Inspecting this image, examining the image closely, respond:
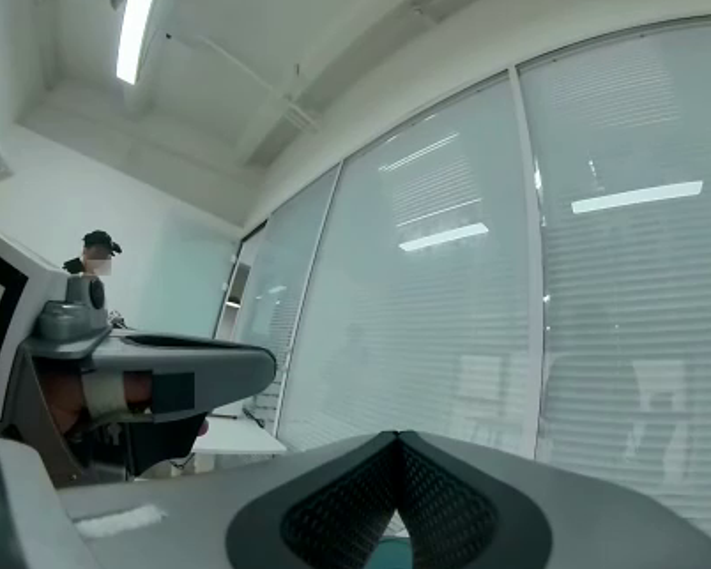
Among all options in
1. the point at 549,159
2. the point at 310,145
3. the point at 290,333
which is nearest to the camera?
the point at 549,159

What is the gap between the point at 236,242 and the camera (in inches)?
123.28

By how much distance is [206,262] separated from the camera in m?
2.918

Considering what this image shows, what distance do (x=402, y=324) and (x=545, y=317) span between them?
0.415m

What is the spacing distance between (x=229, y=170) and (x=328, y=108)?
1566 millimetres

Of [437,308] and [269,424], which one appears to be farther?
[269,424]

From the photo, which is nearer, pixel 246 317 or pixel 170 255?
pixel 246 317

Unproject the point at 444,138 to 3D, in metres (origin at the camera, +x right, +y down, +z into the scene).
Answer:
(0.338, -0.592, 0.960)

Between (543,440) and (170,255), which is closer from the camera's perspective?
(543,440)

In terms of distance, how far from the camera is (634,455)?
0.841 ft

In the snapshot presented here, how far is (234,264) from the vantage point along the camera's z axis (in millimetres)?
3093

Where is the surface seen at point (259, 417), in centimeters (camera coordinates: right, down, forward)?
(-52.8, 69.1, 130.4)

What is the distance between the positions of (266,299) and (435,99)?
152.4cm

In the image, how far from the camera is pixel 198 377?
0.119 metres

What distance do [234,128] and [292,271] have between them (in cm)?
253.5

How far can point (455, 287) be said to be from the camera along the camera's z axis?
693 mm

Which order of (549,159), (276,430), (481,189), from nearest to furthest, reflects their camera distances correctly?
(549,159) → (481,189) → (276,430)

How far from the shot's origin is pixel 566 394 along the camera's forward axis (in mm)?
395

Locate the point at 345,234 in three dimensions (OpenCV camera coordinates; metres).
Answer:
(-0.048, -0.237, 1.259)

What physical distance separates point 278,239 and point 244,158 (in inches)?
76.92

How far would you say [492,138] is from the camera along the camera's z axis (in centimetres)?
76.9

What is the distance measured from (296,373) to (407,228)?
79.7 cm

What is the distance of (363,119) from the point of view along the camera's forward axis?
1.635 metres
